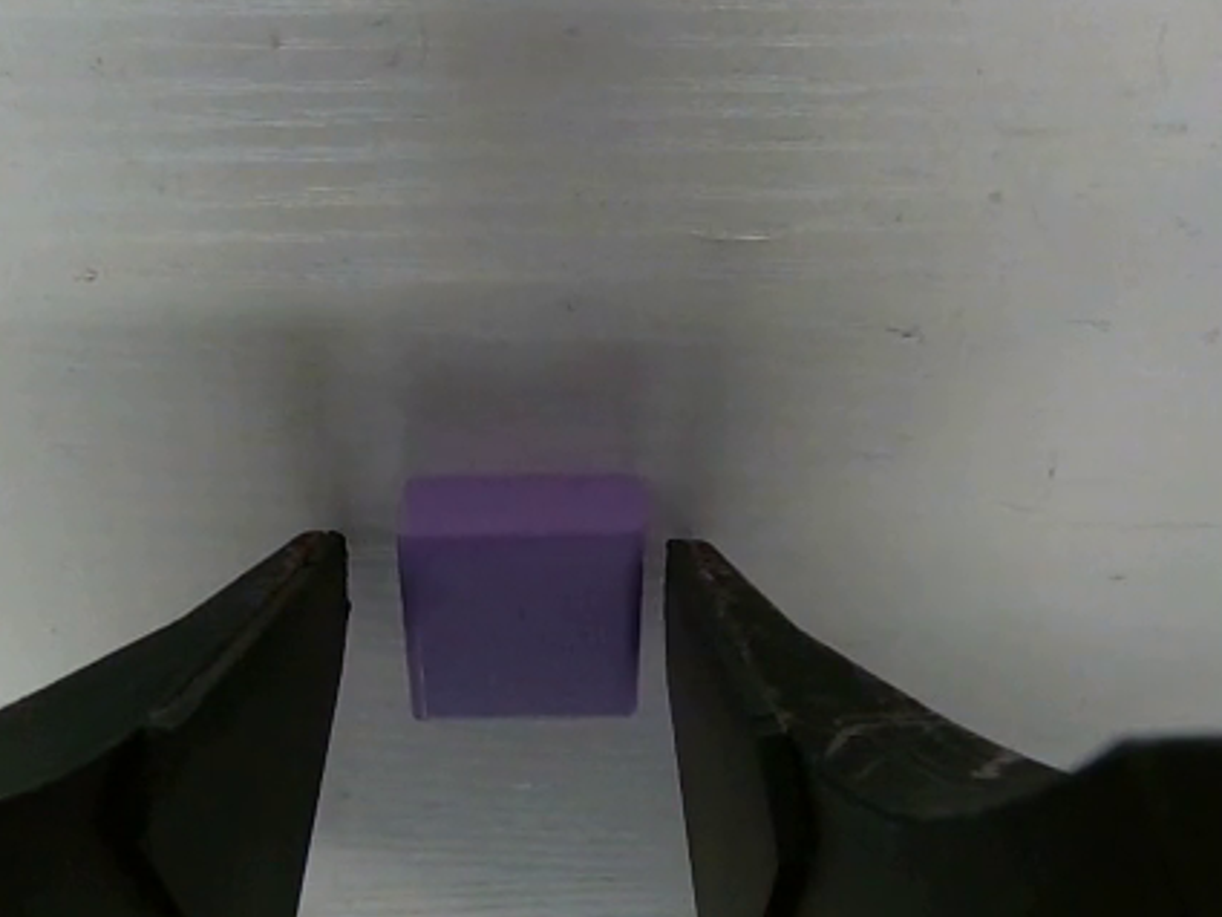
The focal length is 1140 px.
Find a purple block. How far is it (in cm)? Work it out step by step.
Position in the image: (520, 566)
Opposite edges: (523, 477), (523, 713)
Apparent span = 713 - 477 = 236 px
Physical span: about 3.0 cm
Depth = focal length * physical span / apparent span = 1140 * 3.0 / 236 = 14.5 cm
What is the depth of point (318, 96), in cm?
12.6
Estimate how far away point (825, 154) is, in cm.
12.9
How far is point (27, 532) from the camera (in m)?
0.15
